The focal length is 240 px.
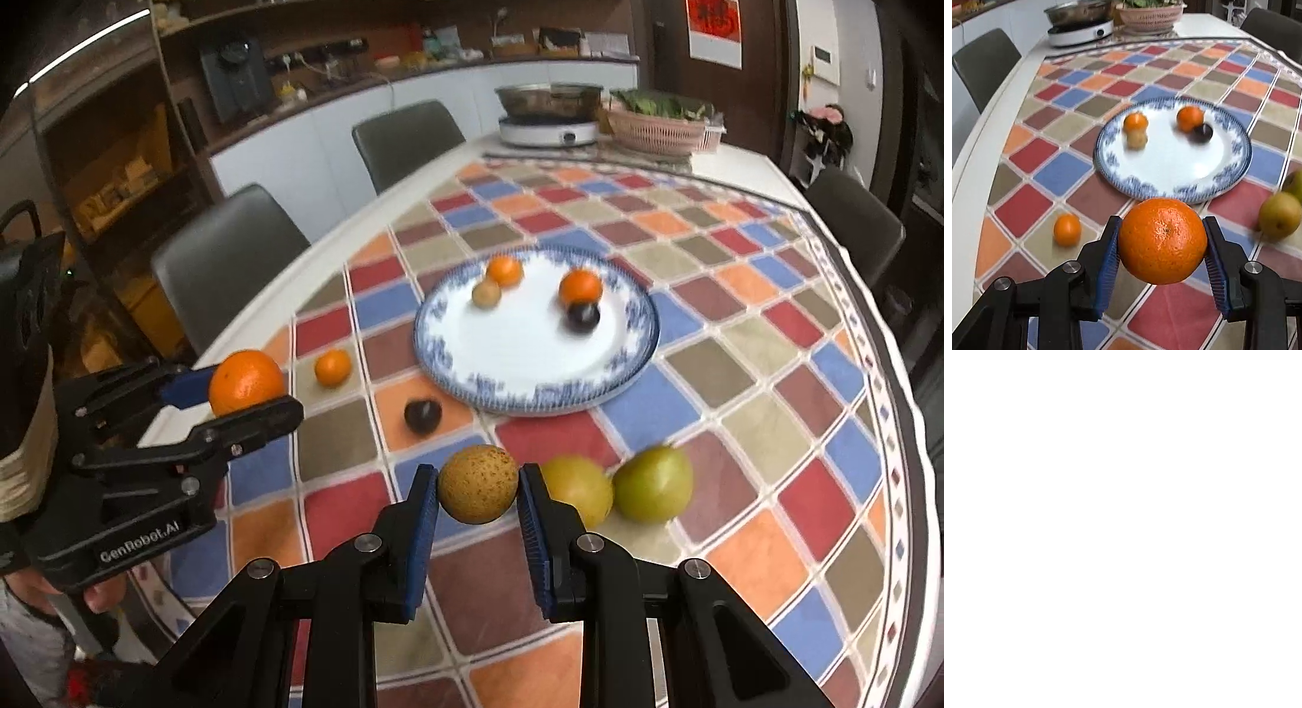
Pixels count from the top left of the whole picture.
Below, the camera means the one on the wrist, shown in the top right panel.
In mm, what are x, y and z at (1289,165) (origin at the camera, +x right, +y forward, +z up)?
(228, 284, 11)

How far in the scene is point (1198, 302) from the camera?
0.194 metres

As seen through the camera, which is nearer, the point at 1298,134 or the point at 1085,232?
the point at 1085,232

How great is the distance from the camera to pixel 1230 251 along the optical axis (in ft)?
0.278

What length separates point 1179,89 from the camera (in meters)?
0.449

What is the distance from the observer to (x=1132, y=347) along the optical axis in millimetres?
175

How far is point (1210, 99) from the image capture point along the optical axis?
41.4cm

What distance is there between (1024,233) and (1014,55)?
2.988 feet

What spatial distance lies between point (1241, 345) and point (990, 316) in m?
0.204

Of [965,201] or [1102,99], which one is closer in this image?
[965,201]

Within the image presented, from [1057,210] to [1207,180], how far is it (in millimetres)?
188

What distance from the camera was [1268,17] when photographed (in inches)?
26.40

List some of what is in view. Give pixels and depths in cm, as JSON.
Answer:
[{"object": "large round orange", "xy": [1163, 240], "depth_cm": 8.7}, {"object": "blue-rimmed white plate", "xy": [1184, 188], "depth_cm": 27.5}, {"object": "white cooker", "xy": [1081, 32], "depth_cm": 68.4}]

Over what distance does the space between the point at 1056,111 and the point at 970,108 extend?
0.996 m

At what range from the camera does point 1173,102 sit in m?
0.394

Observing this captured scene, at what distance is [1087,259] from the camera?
87 mm

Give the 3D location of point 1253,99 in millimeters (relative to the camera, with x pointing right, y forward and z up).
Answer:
(242, 403, 146)

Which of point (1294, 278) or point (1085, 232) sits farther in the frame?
point (1085, 232)
